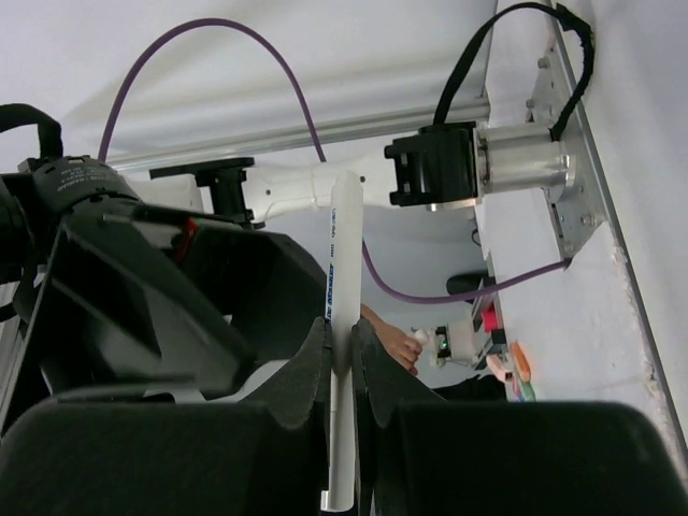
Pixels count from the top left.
The picture puts pixel (x=627, y=68) at a depth of 30 centimeters.
In the comparison between pixel (x=209, y=225) and pixel (x=72, y=122), the closer to the camera is pixel (x=209, y=225).
Measured from the camera, pixel (x=109, y=478) is 3 centimeters away.
The distance separating pixel (x=72, y=122) and pixel (x=37, y=304) is roughly 93 centimeters.
The depth of pixel (x=37, y=304) is 15 centimeters.
